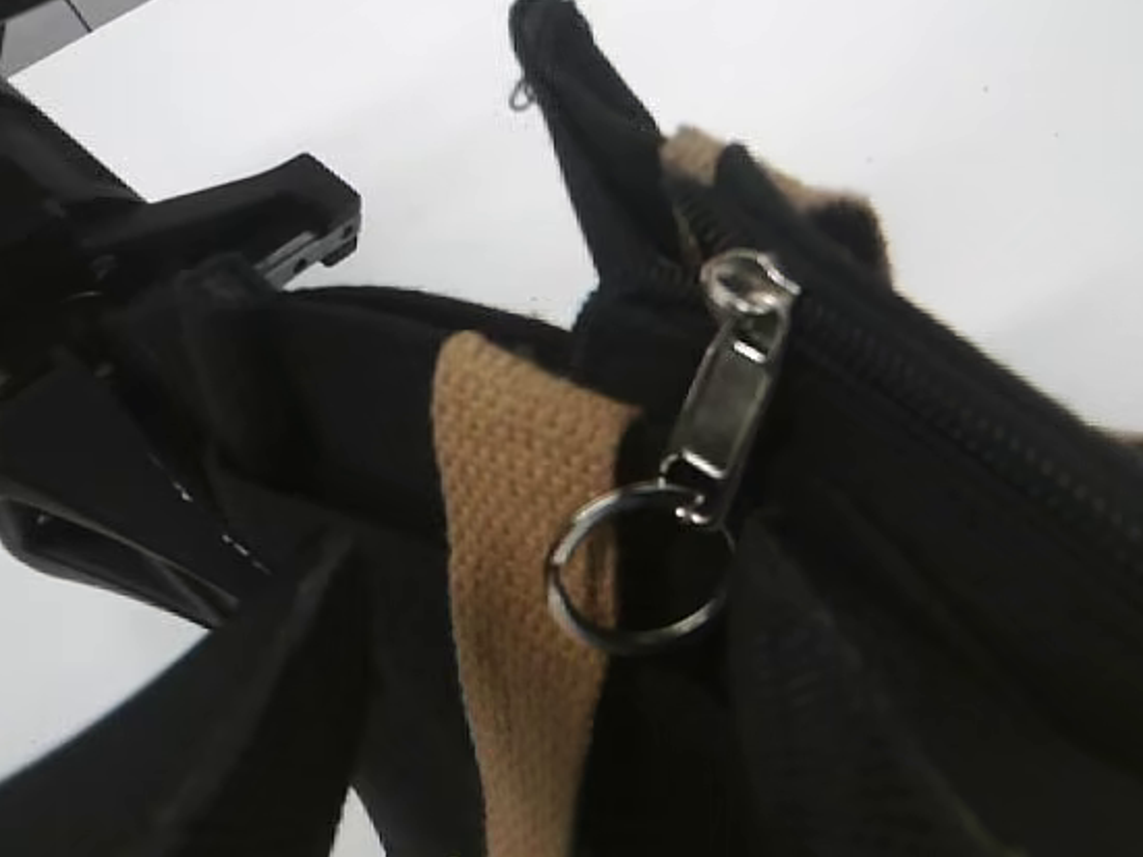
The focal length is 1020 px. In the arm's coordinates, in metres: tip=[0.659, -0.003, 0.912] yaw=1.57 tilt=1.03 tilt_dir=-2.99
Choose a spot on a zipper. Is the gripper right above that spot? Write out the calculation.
Zipper: at (716, 409)
Spot straight below the gripper: (555, 606)
Offset right in the picture: about 0.023 m
Offset up in the picture: about 0.010 m
Picture right, in the arm's axes = (cos(yaw), sin(yaw)) = (cos(1.57), sin(1.57)) = (0.001, 1.000)
Picture up, in the arm's axes = (-sin(yaw), cos(yaw)) = (-1.000, 0.001)
Move = offset right * picture right + offset up * picture up = 0.023 * (0.001, 1.000) + 0.010 * (-1.000, 0.001) = (-0.010, 0.023) m
Target = tip + move = (0.659, -0.003) + (-0.010, 0.023) = (0.649, 0.020) m
Distance to move = sqrt((-0.010)^2 + 0.023^2) = 0.025 m
Lined up (within 0.02 m)? 0.025 >= 0.02, so no
